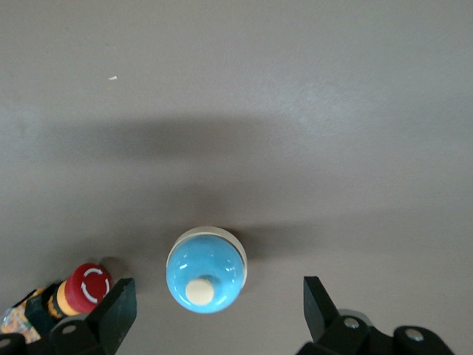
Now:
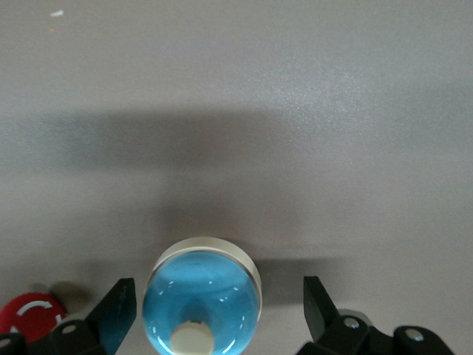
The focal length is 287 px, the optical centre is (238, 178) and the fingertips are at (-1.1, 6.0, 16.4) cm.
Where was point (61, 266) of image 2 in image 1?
[107, 245]
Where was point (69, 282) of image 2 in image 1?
[112, 257]
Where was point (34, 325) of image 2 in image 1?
[93, 284]
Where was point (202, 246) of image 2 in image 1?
[206, 231]
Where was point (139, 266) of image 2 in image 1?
[162, 244]
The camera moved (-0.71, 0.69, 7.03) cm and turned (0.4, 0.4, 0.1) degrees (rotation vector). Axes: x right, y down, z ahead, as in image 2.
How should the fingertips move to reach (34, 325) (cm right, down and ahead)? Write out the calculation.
In image 1: (93, 284)
Lens distortion: small
Corrected for the turn = (93, 284) rotated by (-0.4, -0.4, -0.1) degrees = (90, 287)
Disparity in x = 90 − 34 = 56 px
Pixels from centre = 90 − 238 = -148 px
Depth = (focal length × move right − pixels from centre × move ahead) / disparity = (287 × (-0.71) − (-148) × 7.03) / 56 = (-203.77 − (-1040.44)) / 56 = 836.67 / 56 = 14.9 cm
Right of the camera = (x − centre x) × depth / focal length = (34 − 238) × 14.9 / 287 = -10.6 cm
Down from the camera = (y − centre y) × depth / focal length = (325 − 178) × 14.9 / 287 = 7.6 cm
Offset = (right, down, depth) − fingertips = (-10.6, 7.6, 14.9) − (-1.1, 6.0, 16.4) = (-9.5, 1.6, -1.5) cm
Would closing now pinch that exact spot? no
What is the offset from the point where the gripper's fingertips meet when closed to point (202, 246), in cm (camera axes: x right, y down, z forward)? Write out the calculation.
In image 1: (206, 231)
Lens distortion: small
Corrected for the turn = (206, 231) rotated by (-0.4, -0.4, -0.1) degrees = (204, 233)
Disparity in y = 233 − 246 = -13 px
Pixels from centre = 233 − 178 = 55 px
Depth = (focal length × move down − pixels from centre × move ahead) / disparity = (287 × 0.69 − 55 × 7.03) / (-13) = (198.03 − 386.65) / (-13) = -188.62 / (-13) = 14.5 cm
Right of the camera = (x − centre x) × depth / focal length = (202 − 238) × 14.5 / 287 = -1.8 cm
Down from the camera = (y − centre y) × depth / focal length = (246 − 178) × 14.5 / 287 = 3.4 cm
Offset = (right, down, depth) − fingertips = (-1.8, 3.4, 14.5) − (-1.1, 6.0, 16.4) = (-0.7, -2.6, -1.9) cm
Would closing now pinch that exact spot? no
